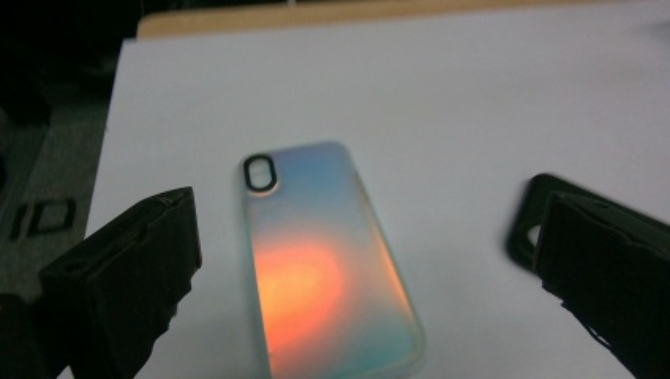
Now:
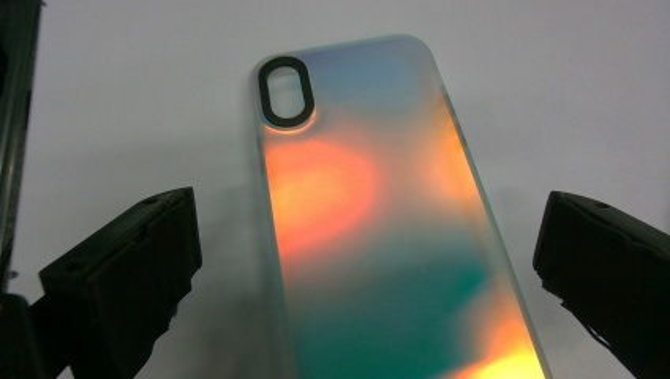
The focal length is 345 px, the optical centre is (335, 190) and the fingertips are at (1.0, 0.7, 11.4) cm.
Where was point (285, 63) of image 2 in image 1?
[260, 156]
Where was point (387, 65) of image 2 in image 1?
[323, 158]
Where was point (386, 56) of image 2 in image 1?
[322, 152]
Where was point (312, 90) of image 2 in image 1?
[276, 171]
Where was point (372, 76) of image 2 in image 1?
[313, 163]
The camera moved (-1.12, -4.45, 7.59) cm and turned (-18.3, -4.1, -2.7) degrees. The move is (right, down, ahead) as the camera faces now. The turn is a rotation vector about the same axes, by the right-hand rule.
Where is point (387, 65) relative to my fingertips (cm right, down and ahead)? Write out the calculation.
Match in image 1: (323, 158)
Lens distortion: small
Without the rotation = (323, 158) rotated by (18.3, 4.1, 2.7) degrees = (352, 39)
Disparity in x = 352 - 387 = -35 px
Pixels from centre = 352 - 335 = 17 px
Depth = (focal length * move right - pixels from centre * move ahead) / disparity = (345 * (-1.12) - 17 * 7.59) / (-35) = (-386.4 - 129.03) / (-35) = -515.43 / (-35) = 14.7 cm
Right of the camera = (x - centre x) * depth / focal length = (387 - 335) * 14.7 / 345 = 2.2 cm
Down from the camera = (y - centre y) * depth / focal length = (65 - 190) * 14.7 / 345 = -5.3 cm
Offset = (right, down, depth) - fingertips = (2.2, -5.3, 14.7) - (1.0, 0.7, 11.4) = (1.2, -6.0, 3.3) cm
Between the fingers? no
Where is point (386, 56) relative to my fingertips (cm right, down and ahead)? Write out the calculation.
Match in image 1: (322, 152)
Lens distortion: small
Without the rotation = (322, 152) rotated by (18.3, 4.1, 2.7) degrees = (352, 32)
Disparity in x = 352 - 386 = -34 px
Pixels from centre = 352 - 335 = 17 px
Depth = (focal length * move right - pixels from centre * move ahead) / disparity = (345 * (-1.12) - 17 * 7.59) / (-34) = (-386.4 - 129.03) / (-34) = -515.43 / (-34) = 15.2 cm
Right of the camera = (x - centre x) * depth / focal length = (386 - 335) * 15.2 / 345 = 2.2 cm
Down from the camera = (y - centre y) * depth / focal length = (56 - 190) * 15.2 / 345 = -5.9 cm
Offset = (right, down, depth) - fingertips = (2.2, -5.9, 15.2) - (1.0, 0.7, 11.4) = (1.2, -6.6, 3.8) cm
Between the fingers? no
